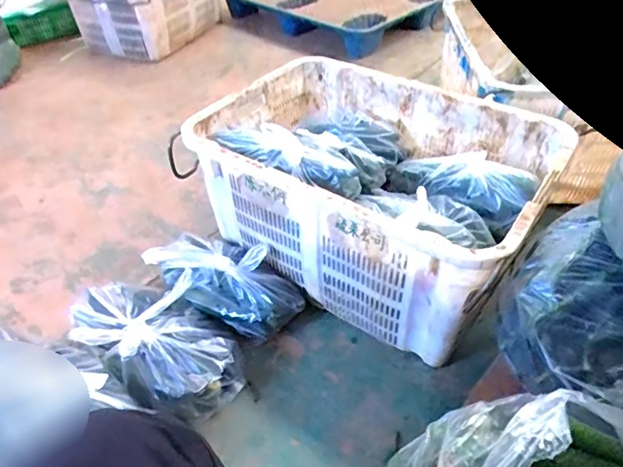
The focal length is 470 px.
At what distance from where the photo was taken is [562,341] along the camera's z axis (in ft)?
2.03

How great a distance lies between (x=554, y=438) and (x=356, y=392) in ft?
1.59

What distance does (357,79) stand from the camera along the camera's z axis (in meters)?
1.18

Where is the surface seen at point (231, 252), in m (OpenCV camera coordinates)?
(-0.177, 0.042, 1.029)

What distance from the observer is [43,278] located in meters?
1.10

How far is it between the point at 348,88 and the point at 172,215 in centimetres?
57.3

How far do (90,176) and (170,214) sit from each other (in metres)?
0.31

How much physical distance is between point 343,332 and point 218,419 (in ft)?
1.01

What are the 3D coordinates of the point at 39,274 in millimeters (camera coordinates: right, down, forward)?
(-642, 97, 1100)

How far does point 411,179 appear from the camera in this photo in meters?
1.05

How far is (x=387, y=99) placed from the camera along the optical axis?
3.788 ft

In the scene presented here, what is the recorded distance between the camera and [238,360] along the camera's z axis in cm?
88.5

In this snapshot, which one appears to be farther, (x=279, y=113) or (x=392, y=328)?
(x=279, y=113)

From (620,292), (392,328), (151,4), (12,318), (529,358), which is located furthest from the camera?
(151,4)

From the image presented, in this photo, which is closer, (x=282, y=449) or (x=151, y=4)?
(x=282, y=449)

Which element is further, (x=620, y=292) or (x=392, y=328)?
(x=392, y=328)

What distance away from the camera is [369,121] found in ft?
3.73

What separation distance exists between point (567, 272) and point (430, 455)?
31.1 cm

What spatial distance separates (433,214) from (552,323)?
298mm

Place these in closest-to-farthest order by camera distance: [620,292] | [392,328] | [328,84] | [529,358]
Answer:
[620,292] → [529,358] → [392,328] → [328,84]

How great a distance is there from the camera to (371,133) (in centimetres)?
113.2

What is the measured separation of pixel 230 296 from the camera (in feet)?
3.12

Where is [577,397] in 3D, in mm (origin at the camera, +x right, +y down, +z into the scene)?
(277, 171, 487)
